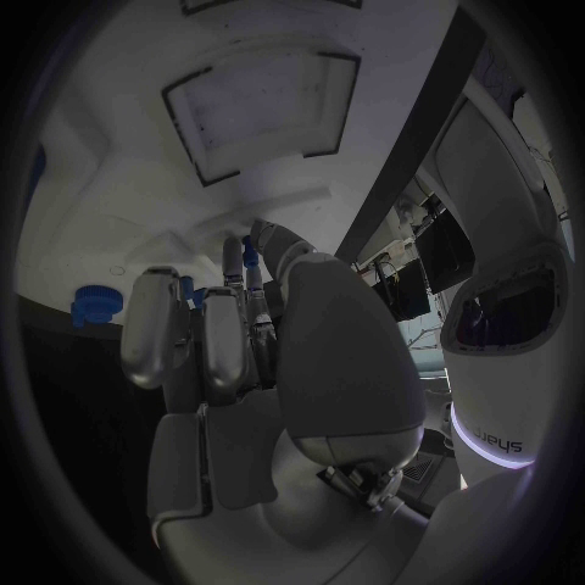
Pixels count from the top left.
The point at <349, 133> lies at roughly 7.9 cm from the camera.
From the viewpoint of this photo, the point at <417, 343> is 249.3 cm away.
The picture puts the point at <362, 198> at a depth of 14.3 cm.
The z-distance from the camera to the point at <405, 271> is 109.7 cm.
In camera coordinates, the point at <218, 205> has a depth of 9.9 cm.
